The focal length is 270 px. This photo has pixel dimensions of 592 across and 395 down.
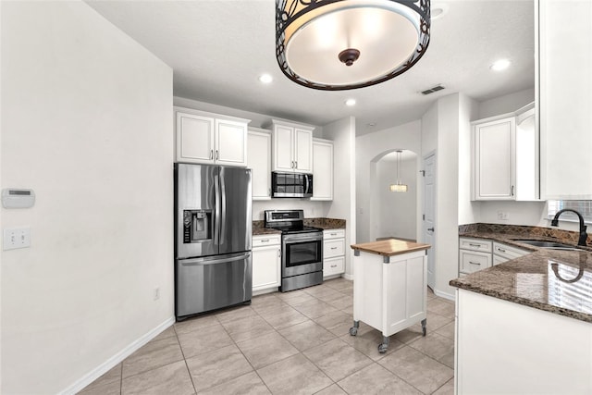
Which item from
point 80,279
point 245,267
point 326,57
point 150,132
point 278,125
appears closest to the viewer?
point 326,57

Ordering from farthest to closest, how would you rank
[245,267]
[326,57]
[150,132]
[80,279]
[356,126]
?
1. [356,126]
2. [245,267]
3. [150,132]
4. [80,279]
5. [326,57]

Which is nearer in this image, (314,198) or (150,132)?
(150,132)

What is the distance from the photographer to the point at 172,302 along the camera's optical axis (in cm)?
285

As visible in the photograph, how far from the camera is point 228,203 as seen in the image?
3.19 metres

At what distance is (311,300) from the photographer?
3.58 meters

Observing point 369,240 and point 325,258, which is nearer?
point 325,258

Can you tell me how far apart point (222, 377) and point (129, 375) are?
2.35ft

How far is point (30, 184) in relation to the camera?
1.59 metres

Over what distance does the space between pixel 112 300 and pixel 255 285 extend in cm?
179

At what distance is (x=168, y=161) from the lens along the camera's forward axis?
277cm

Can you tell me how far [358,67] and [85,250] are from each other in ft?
7.15

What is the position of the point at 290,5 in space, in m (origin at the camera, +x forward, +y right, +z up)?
(1.00, -0.02, 0.73)

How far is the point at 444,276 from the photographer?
143 inches

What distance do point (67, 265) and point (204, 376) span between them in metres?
1.26

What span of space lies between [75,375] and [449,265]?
13.1 ft

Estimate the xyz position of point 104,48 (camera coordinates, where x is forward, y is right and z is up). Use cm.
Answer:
(207, -149, 116)

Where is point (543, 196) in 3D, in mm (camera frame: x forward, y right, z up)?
(976, 910, 3)

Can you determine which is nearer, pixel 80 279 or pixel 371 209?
pixel 80 279

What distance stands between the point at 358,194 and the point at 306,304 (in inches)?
131

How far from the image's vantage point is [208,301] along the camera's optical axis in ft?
9.98

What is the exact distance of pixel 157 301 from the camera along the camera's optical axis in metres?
2.63

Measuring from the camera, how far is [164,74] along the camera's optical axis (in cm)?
271
